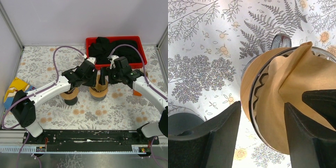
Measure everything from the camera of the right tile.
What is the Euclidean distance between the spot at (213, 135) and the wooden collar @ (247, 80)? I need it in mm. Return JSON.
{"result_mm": 115}
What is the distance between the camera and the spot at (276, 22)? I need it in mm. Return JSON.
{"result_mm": 291}
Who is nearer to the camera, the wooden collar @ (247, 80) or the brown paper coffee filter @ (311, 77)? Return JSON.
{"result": "brown paper coffee filter"}
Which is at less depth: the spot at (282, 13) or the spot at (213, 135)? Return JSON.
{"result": "spot at (213, 135)"}
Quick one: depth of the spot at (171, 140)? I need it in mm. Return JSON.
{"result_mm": 43}
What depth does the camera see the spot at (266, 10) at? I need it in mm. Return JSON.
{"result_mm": 286}
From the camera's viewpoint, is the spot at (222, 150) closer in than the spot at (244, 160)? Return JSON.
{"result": true}
